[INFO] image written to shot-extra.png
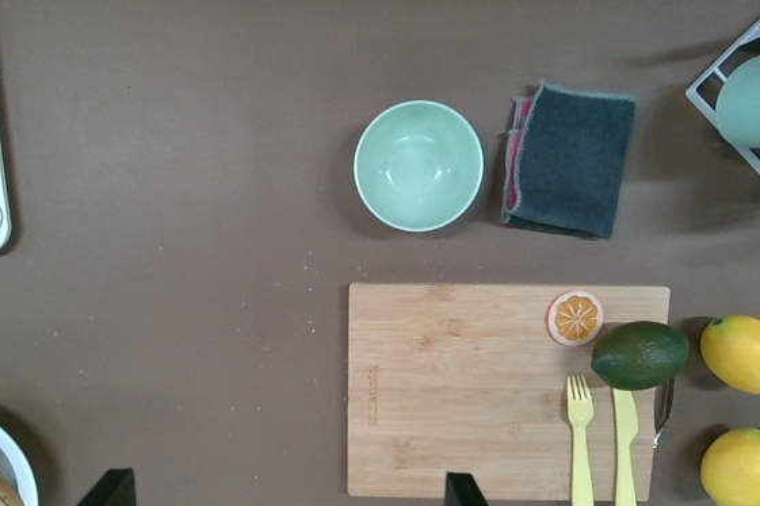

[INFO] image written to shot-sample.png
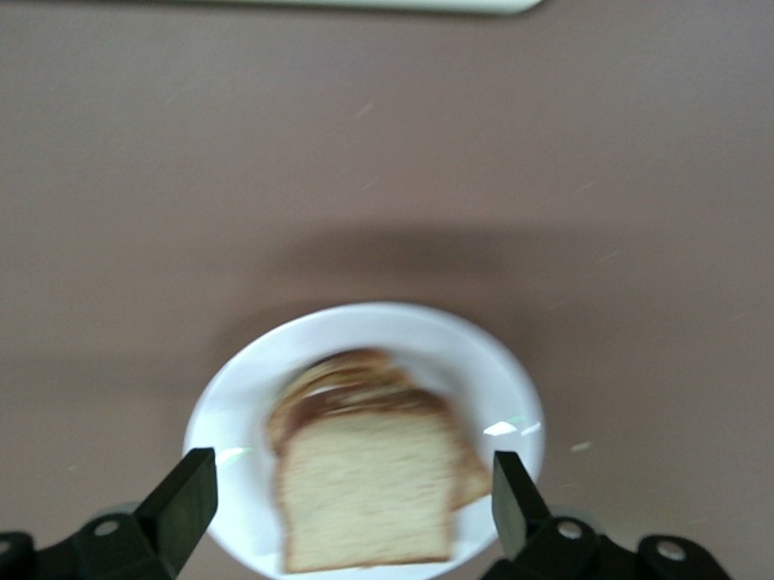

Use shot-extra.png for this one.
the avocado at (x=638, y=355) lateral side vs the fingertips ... Right.
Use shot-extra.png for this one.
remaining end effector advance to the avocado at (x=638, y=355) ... 32 cm.
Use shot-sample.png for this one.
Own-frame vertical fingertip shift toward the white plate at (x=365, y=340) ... Up.
